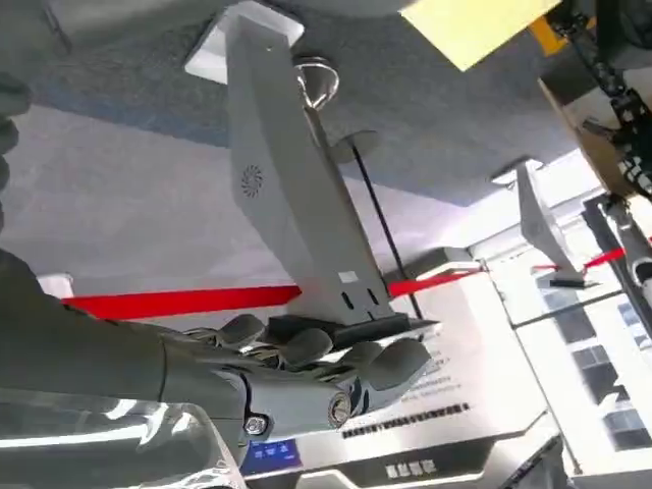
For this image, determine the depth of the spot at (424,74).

Its depth is about 193 centimeters.

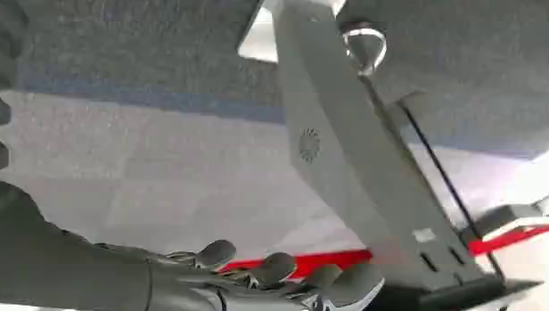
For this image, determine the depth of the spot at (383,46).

Its depth is about 156 centimeters.

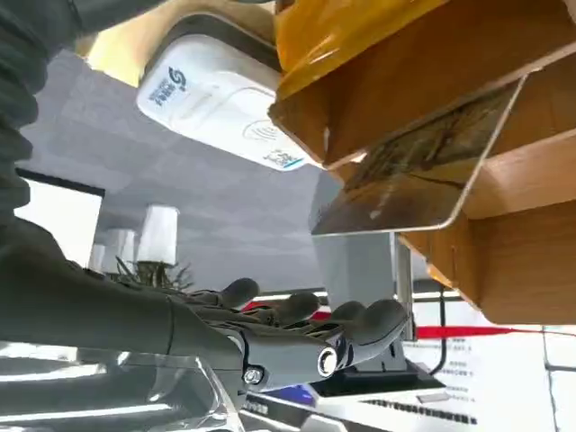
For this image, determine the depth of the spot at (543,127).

Its depth is about 12 centimeters.

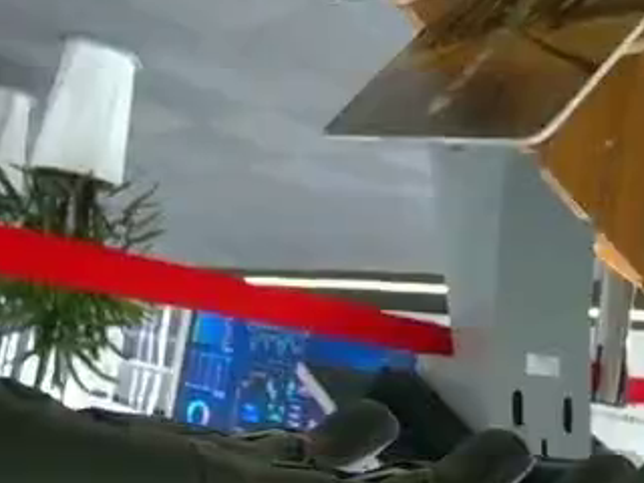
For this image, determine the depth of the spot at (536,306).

Its depth is about 119 centimeters.

